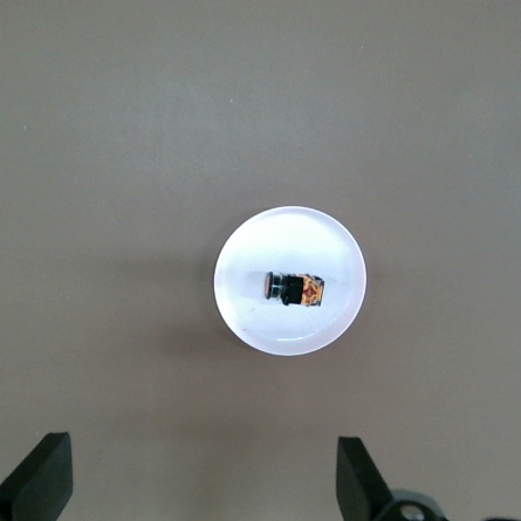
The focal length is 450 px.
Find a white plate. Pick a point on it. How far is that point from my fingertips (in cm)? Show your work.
Where the fingertips would meet: at (208, 448), depth ~ 16.4 cm
White plate: at (286, 239), depth ~ 55.7 cm
Ahead = object depth - fingertip depth = 55.7 - 16.4 = 39.3 cm
Right of the fingertips ~ 7.0 cm
Down from the fingertips ~ -11.3 cm
Straight-line distance = sqrt(ahead**2 + right**2 + down**2) = sqrt(39.3**2 + 7.0**2 + (-11.3)**2) = 41.5 cm
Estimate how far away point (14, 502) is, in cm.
11.3
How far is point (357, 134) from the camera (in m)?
0.536
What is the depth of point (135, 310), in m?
0.572
